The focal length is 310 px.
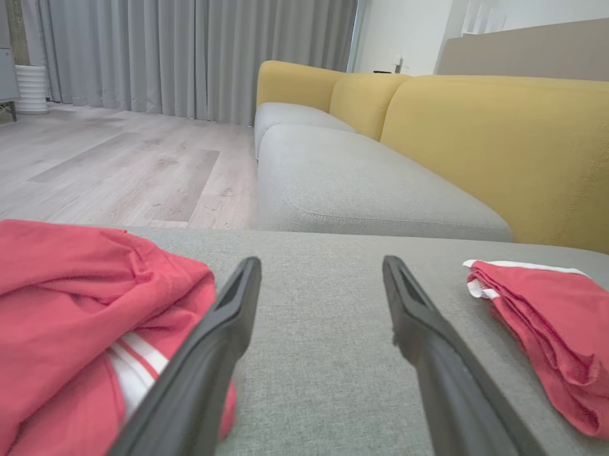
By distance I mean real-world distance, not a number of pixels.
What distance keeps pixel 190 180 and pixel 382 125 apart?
103.6 cm

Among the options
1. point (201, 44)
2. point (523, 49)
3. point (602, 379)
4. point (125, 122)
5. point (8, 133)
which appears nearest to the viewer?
point (602, 379)

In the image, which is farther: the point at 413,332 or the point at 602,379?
the point at 602,379

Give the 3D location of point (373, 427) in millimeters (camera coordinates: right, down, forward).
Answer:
(40, 116, 171)

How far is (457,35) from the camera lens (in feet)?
5.364

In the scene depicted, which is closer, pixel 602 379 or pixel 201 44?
pixel 602 379

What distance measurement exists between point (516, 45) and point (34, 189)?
6.617 feet

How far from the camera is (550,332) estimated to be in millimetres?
212

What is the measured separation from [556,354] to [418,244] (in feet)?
0.780

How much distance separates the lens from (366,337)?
9.19 inches

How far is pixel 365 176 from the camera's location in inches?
29.91

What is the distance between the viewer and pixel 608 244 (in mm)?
658

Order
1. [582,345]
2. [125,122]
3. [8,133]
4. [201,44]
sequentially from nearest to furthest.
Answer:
1. [582,345]
2. [8,133]
3. [125,122]
4. [201,44]

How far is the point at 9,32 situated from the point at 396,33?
112.89 inches

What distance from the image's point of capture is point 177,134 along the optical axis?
100.54 inches

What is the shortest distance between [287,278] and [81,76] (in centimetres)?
380.7

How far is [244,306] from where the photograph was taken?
0.082m

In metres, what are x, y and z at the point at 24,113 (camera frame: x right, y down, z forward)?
(-2.197, -0.900, 2.476)

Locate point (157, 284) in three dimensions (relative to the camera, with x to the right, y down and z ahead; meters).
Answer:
(-0.095, 0.037, 0.203)

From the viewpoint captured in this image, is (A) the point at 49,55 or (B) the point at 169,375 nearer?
(B) the point at 169,375

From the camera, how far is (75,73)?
3044 mm

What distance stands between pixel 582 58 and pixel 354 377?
1268 millimetres

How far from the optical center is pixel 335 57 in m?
3.324
